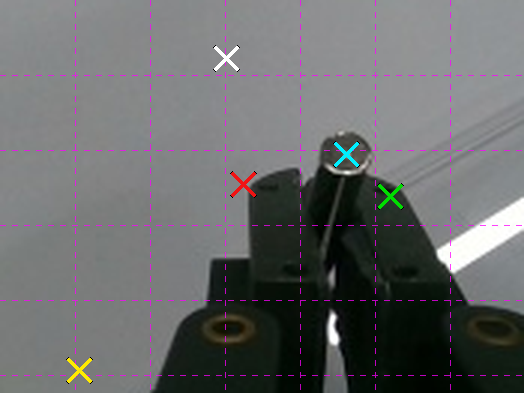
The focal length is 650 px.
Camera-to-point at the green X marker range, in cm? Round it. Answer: 10 centimetres
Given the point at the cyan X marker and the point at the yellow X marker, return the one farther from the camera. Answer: the point at the yellow X marker
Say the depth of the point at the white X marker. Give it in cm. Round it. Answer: 17 centimetres
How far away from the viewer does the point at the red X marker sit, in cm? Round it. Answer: 15 centimetres
